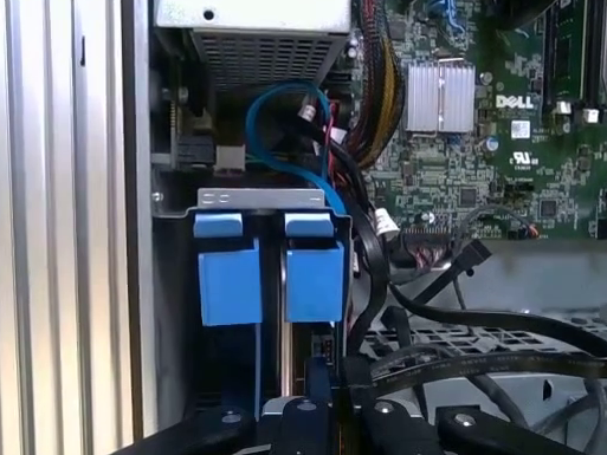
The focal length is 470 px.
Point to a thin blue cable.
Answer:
(275,110)

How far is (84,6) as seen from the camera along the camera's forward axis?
29.6 cm

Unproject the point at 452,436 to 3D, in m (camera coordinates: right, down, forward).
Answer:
(0.033, 0.046, 0.101)

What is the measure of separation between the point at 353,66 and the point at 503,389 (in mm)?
202

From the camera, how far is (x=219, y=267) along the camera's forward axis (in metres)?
0.162

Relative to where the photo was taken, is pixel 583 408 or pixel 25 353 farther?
pixel 25 353

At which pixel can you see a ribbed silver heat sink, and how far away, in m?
(439, 99), 0.297 m

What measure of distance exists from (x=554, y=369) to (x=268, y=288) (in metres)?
0.111

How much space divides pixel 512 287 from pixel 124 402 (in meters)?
0.282

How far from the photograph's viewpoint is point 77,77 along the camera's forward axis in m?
0.298

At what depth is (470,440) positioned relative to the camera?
0.323ft

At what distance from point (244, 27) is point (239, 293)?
0.287ft

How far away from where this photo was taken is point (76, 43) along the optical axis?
29.7 centimetres

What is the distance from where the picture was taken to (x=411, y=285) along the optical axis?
12.21 inches

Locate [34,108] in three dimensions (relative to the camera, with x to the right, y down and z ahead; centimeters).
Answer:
(-17.2, -7.7, 29.6)

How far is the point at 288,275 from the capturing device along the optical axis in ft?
0.539

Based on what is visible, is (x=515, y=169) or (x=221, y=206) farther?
(x=515, y=169)

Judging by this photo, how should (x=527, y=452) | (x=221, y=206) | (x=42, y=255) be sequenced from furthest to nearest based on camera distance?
1. (x=42, y=255)
2. (x=221, y=206)
3. (x=527, y=452)

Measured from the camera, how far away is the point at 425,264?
0.304 m
